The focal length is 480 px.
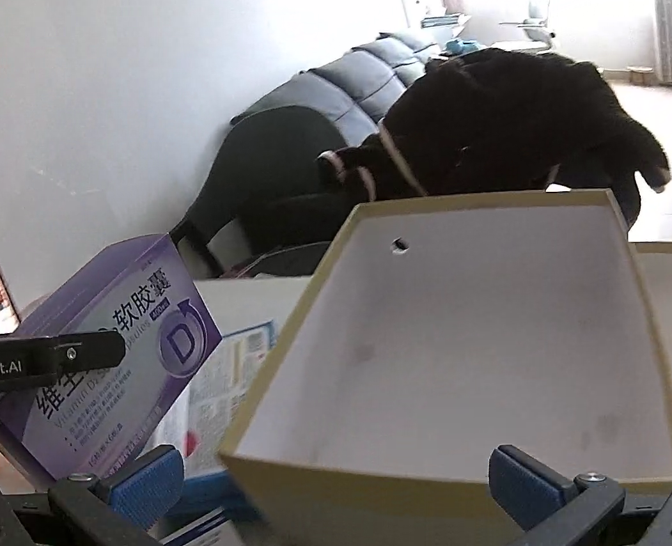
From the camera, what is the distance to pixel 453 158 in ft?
3.064

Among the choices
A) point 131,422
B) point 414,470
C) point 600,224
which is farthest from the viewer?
point 600,224

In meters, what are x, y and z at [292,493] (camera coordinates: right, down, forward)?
(-0.024, 0.120, 0.242)

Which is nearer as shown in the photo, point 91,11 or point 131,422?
point 131,422

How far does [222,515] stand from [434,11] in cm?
426.2

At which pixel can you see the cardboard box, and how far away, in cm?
[460, 354], 41.8 cm

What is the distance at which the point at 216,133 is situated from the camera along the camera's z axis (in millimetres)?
1386

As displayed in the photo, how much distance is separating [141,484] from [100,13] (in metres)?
1.231

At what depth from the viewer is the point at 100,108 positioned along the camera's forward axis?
3.248 ft

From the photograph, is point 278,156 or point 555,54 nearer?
point 555,54

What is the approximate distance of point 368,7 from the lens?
264.0cm

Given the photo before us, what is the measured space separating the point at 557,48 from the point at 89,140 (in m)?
3.841

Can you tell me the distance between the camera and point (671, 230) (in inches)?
69.16

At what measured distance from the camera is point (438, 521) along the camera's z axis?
8.53 inches

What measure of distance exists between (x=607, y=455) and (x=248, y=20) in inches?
66.82

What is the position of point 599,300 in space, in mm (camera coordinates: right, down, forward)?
(247, 19, 400)

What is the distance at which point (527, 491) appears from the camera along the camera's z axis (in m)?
0.096

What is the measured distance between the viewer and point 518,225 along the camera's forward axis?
410 millimetres
